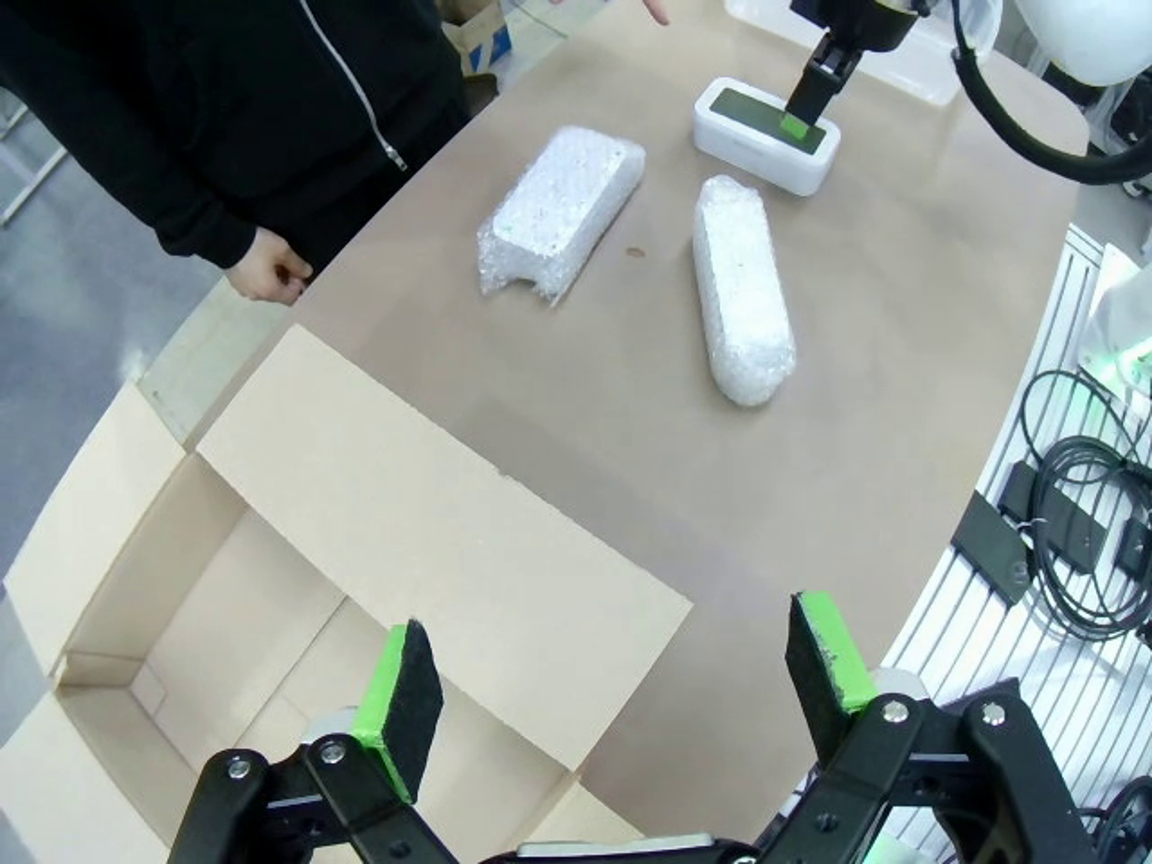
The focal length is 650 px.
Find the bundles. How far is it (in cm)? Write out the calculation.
Location: (562, 211)
Opposite edges: (514, 188), (596, 243)
Apparent span = √((596 − 514)² + (243 − 188)²) = 99 px
True span ≈ 8.5 cm
Depth = focal length × true span ÷ apparent span = 650 × 8.5 ÷ 99 = 55.8 cm
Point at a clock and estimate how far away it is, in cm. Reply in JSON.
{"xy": [769, 135], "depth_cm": 53.3}
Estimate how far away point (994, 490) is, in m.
0.601
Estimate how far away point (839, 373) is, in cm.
51.0
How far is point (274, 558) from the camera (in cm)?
49.5
